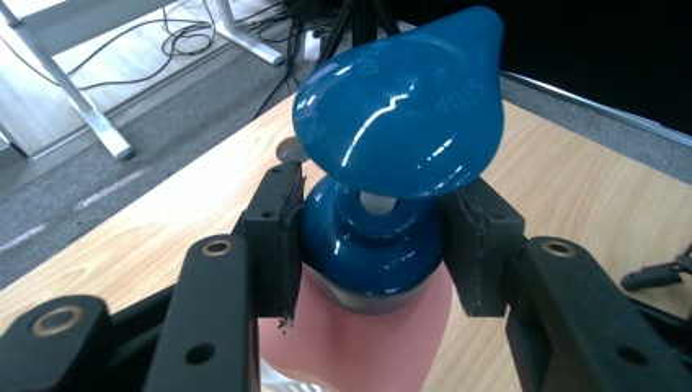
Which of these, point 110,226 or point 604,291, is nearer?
point 604,291

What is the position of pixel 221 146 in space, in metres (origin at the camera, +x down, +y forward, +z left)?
(-0.064, 0.459, 0.160)

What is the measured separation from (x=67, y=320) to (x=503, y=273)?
3.25 inches

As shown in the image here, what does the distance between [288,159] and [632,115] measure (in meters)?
1.387

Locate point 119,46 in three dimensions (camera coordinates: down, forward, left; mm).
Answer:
(-766, 1803, 1155)

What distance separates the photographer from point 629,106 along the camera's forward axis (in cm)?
124.3

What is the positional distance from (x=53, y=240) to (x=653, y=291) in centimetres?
149.0

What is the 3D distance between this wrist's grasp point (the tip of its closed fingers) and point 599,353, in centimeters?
7.1

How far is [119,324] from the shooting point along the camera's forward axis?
0.211 ft

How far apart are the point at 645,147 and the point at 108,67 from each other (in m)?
2.287

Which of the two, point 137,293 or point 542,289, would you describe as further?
point 137,293

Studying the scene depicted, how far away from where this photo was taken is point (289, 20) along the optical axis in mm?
1890

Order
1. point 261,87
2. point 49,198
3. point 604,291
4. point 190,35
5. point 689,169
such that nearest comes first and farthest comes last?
point 604,291 → point 689,169 → point 49,198 → point 261,87 → point 190,35

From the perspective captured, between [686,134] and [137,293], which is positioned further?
[686,134]

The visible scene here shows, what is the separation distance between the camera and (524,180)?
0.397m

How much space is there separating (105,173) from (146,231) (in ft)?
3.740

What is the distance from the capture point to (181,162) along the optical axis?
131.8 cm

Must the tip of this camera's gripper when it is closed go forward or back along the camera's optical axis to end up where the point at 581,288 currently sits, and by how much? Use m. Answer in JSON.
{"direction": "back", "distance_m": 0.053}

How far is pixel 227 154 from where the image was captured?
449mm

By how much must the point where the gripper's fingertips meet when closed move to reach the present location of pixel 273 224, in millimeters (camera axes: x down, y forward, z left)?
(0, -36, 26)

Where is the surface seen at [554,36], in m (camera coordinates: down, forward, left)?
(-0.562, 1.242, -0.744)

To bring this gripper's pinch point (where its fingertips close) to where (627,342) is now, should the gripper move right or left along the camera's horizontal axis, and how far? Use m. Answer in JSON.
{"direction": "right", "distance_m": 0.029}

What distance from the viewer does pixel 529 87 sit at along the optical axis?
1426mm

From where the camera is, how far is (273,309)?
0.265ft

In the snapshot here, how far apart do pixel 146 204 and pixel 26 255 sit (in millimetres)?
1075

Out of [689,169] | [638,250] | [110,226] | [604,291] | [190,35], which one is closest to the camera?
[604,291]

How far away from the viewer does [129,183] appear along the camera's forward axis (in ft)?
4.169
